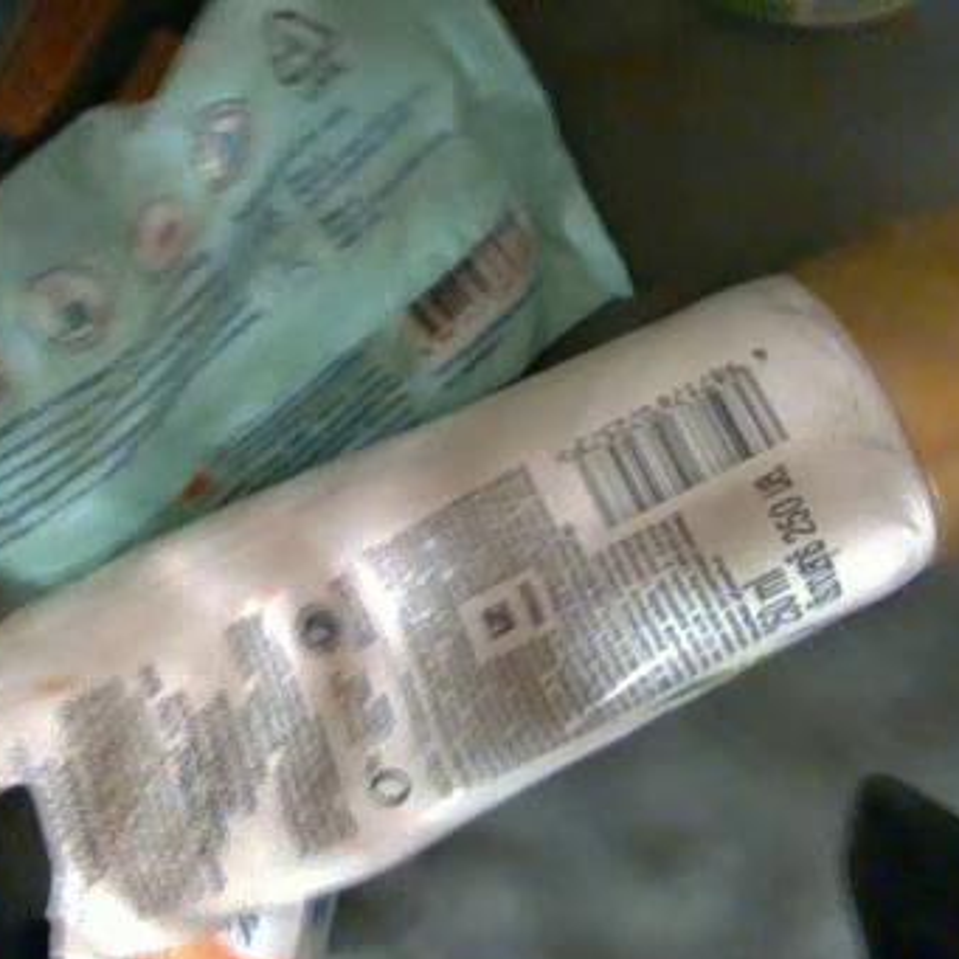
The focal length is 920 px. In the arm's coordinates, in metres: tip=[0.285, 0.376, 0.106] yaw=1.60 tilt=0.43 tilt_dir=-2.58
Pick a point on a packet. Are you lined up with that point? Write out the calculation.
Packet: pixel (293, 251)
Going straight down, the gripper lands at: (495, 741)
Offset right in the image ≈ -0.037 m
Offset up in the image ≈ 0.069 m
Image right, in the arm's axes = (cos(yaw), sin(yaw)) = (cos(1.60), sin(1.60)) = (-0.029, 1.000)
Image up, in the arm's axes = (-sin(yaw), cos(yaw)) = (-1.000, -0.029)
Move = offset right × image right + offset up × image up = -0.037 × (-0.029, 1.000) + 0.069 × (-1.000, -0.029) = (-0.068, -0.039) m
New position = tip + move = (0.285, 0.376) + (-0.068, -0.039) = (0.217, 0.337) m
Length of the move = √((-0.068)² + (-0.039)²) = 0.078 m
Lined up (within 0.02 m)? 0.078 ≥ 0.02, so no
